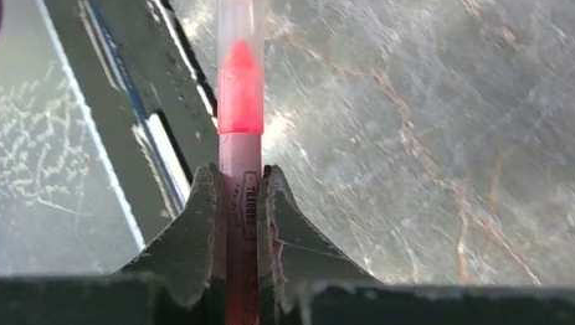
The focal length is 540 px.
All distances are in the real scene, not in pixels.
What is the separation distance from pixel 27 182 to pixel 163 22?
0.857 ft

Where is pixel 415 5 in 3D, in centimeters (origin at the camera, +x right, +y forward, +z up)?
(4.7, 19.7, 5.8)

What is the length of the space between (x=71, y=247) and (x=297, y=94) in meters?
0.28

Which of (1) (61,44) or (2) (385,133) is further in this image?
(1) (61,44)

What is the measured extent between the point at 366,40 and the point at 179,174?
154mm

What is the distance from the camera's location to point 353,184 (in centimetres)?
23.6

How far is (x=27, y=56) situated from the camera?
0.42 m

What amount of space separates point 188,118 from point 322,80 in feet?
0.33

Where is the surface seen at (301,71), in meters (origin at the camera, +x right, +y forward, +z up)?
(0.006, 0.241, 0.041)

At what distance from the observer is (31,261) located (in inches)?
19.95

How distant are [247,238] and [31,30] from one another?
0.39 meters

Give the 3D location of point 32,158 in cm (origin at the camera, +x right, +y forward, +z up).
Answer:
(-22.3, 45.6, 0.4)

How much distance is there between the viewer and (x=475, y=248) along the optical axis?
206 mm

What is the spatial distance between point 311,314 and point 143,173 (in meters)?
0.32

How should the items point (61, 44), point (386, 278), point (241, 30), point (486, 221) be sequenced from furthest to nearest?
point (61, 44), point (386, 278), point (486, 221), point (241, 30)

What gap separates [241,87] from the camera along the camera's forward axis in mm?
135

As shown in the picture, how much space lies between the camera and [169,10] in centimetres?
29.6

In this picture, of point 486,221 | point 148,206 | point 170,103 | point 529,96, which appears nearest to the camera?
point 529,96

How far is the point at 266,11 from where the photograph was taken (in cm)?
24.6

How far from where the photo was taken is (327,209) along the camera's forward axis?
0.817 feet

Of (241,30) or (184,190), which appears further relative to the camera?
(184,190)

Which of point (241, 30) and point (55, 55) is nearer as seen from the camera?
point (241, 30)

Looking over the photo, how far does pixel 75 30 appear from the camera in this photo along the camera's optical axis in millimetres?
362
